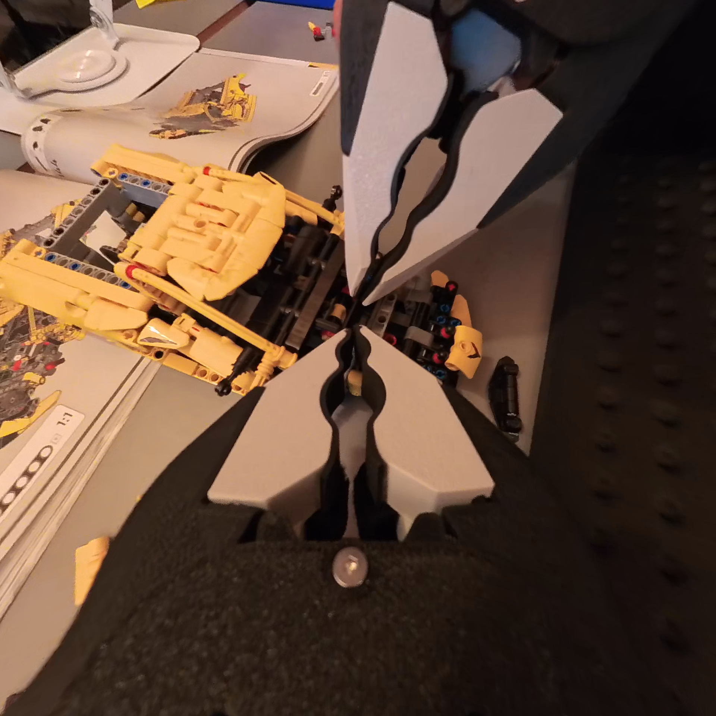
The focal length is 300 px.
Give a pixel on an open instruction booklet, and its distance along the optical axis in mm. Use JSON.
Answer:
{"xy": [46, 407], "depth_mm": 176}

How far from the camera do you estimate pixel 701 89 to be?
204mm

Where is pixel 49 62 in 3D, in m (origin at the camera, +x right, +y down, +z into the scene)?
(-0.355, -0.339, 0.345)

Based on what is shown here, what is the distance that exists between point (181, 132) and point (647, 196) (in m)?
0.339

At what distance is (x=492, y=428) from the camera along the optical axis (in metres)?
0.081

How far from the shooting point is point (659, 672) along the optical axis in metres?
0.106

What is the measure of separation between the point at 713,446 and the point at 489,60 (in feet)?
0.608

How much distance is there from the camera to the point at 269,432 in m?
0.079

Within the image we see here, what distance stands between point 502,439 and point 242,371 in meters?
0.108

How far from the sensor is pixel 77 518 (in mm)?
153

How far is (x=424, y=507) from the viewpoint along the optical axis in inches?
2.59

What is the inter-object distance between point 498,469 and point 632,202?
24.3cm

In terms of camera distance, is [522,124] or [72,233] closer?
[522,124]

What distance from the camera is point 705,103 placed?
0.686 feet

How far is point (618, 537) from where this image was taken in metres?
0.125

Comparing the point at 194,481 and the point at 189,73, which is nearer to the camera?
the point at 194,481

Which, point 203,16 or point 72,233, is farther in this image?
point 203,16

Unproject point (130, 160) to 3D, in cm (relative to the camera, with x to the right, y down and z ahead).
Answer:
(-13.7, -11.9, 18.1)
